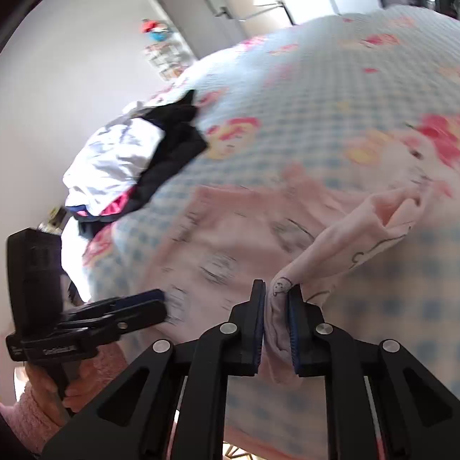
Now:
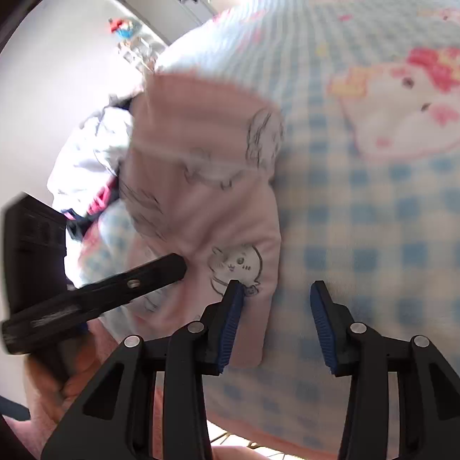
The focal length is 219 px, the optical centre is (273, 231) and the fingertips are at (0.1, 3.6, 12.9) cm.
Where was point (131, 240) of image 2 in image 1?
[149, 254]
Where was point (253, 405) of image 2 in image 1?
[247, 412]
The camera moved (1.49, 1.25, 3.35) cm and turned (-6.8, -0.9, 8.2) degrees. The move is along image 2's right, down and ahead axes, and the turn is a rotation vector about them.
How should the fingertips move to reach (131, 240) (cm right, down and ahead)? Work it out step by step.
Same point in image 1: (149, 254)
Lens distortion: too large to triangulate
Depth by eye ≈ 21.5 cm
Right of the camera ≈ -16.4 cm
Down from the camera ≈ 1.0 cm
Offset = (right, down, depth) - fingertips = (-16.4, 1.0, 21.5) - (0.1, 3.6, 12.9) = (-16.5, -2.6, 8.6) cm
If I closed now, would that point be between the fingertips? no
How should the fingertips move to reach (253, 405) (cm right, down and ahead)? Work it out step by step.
Same point in image 1: (247, 412)
Lens distortion: too large to triangulate
Depth by eye ≈ 11.6 cm
Right of the camera ≈ -1.4 cm
Down from the camera ≈ 12.0 cm
Offset = (right, down, depth) - fingertips = (-1.4, 12.0, 11.6) - (0.1, 3.6, 12.9) = (-1.5, 8.4, -1.3) cm
If I closed now, would that point be between the fingertips? no
